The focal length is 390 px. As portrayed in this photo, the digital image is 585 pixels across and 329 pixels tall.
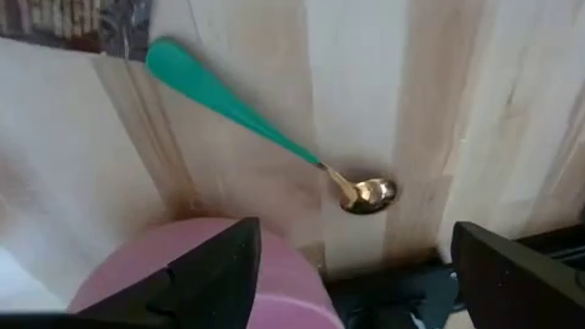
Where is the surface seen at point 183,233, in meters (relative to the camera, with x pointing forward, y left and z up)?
(0.199, 0.053, -0.034)

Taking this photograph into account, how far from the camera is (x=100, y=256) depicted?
0.249 m

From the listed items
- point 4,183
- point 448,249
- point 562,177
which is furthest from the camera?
point 448,249

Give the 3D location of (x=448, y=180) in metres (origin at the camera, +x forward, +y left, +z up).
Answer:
(0.253, -0.103, -0.010)

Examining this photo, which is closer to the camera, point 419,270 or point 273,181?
point 273,181

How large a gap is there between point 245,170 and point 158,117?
5.4 centimetres

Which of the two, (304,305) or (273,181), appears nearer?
(304,305)

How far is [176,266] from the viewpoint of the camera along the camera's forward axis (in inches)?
3.00

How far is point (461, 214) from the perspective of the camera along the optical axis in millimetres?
285

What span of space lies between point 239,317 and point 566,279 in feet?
0.217

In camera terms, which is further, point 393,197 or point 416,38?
point 393,197

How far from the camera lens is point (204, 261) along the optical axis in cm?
7.8

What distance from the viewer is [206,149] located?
0.204 m

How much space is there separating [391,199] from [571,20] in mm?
135

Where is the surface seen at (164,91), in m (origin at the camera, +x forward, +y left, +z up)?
(0.178, 0.056, 0.032)

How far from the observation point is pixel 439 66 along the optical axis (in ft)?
0.625

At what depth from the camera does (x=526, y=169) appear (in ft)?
0.853

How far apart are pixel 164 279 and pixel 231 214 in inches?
6.69

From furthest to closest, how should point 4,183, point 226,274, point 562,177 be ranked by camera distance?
point 562,177, point 4,183, point 226,274

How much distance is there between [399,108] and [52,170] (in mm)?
175

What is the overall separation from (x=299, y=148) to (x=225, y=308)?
0.137 metres

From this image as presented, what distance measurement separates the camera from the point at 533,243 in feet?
1.051

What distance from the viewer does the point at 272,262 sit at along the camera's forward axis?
190 millimetres
